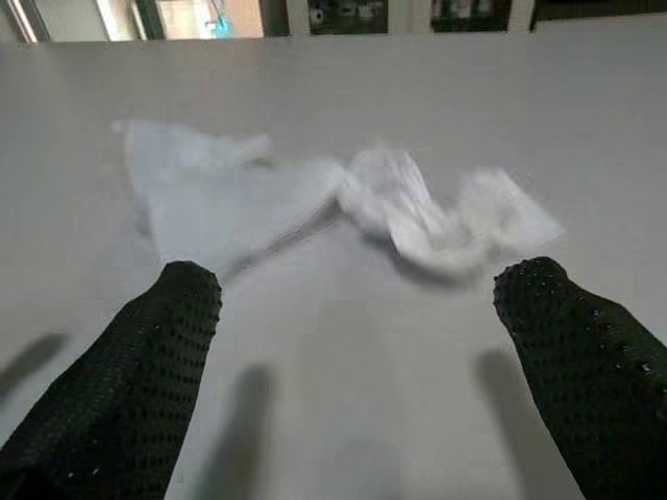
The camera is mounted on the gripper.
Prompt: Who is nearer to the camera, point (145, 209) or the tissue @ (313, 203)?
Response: The tissue @ (313, 203).

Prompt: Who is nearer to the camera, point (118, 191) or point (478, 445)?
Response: Point (478, 445).

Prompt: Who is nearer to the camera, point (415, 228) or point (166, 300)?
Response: Point (166, 300).

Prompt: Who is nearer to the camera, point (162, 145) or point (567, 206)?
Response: Point (567, 206).

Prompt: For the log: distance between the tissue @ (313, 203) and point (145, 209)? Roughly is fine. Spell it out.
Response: Nine centimetres.

